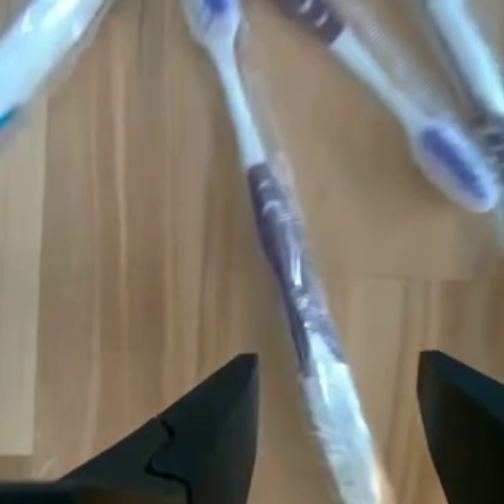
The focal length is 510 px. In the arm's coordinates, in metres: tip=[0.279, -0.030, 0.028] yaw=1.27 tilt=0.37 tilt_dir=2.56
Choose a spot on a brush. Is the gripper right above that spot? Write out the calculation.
Brush: at (54, 24)
Where the gripper would land: (321, 346)
Offset right in the image ≈ -0.072 m
Offset up in the image ≈ 0.086 m
Image right, in the arm's axes = (cos(yaw), sin(yaw)) = (cos(1.27), sin(1.27)) = (0.296, 0.955)
Image up, in the arm's axes = (-sin(yaw), cos(yaw)) = (-0.955, 0.296)
Move = offset right × image right + offset up × image up = -0.072 × (0.296, 0.955) + 0.086 × (-0.955, 0.296) = (-0.103, -0.043) m
Goal = tip + move = (0.279, -0.030) + (-0.103, -0.043) = (0.176, -0.073) m
Distance to move = √((-0.103)² + (-0.043)²) = 0.112 m
Lined up (within 0.02 m)? 0.112 ≥ 0.02, so no
